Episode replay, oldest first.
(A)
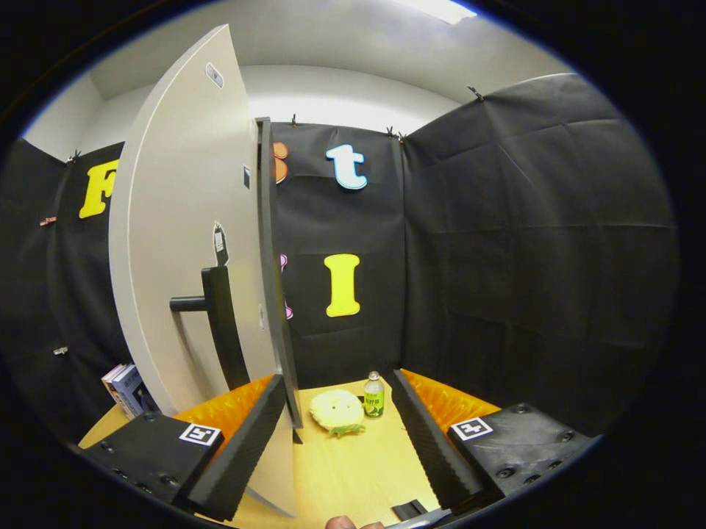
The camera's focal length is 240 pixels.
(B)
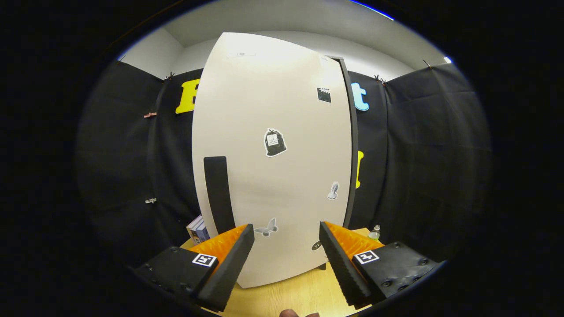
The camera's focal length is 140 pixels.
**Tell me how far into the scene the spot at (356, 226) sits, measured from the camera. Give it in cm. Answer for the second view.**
92.1 cm

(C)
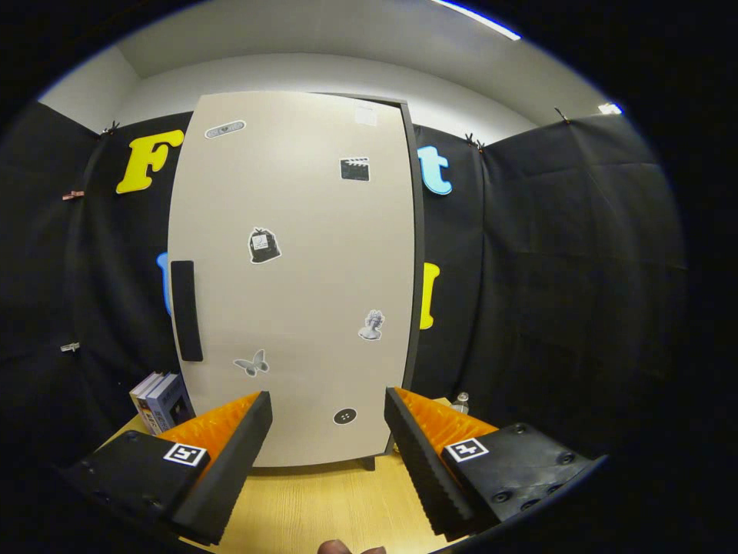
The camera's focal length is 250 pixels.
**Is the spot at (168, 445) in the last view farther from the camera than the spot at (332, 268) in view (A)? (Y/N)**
N

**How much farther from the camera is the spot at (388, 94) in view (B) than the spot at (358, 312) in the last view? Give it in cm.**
45.6 cm

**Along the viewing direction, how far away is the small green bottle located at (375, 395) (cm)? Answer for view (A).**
53.7 cm

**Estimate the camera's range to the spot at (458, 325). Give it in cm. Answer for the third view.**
99.8 cm

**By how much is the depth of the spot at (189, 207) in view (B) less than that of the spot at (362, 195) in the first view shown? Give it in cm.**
28.0 cm

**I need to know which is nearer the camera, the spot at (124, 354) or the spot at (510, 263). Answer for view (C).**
the spot at (124, 354)

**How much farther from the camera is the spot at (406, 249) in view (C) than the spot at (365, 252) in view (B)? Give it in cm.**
26.8 cm

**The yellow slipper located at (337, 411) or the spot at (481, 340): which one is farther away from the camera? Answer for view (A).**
the spot at (481, 340)

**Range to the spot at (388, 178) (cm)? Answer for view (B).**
83.7 cm

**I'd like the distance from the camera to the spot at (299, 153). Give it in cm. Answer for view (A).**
90.5 cm

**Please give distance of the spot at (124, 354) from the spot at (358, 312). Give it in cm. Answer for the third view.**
86.1 cm

